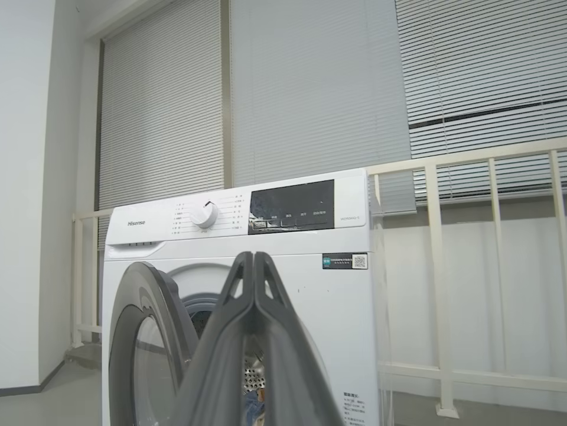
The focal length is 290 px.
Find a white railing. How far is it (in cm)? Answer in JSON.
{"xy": [451, 376], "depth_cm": 93.8}
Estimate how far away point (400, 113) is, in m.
1.143
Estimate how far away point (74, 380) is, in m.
1.456
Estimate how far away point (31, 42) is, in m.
1.473
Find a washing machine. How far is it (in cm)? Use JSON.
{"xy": [296, 219], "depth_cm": 47.4}
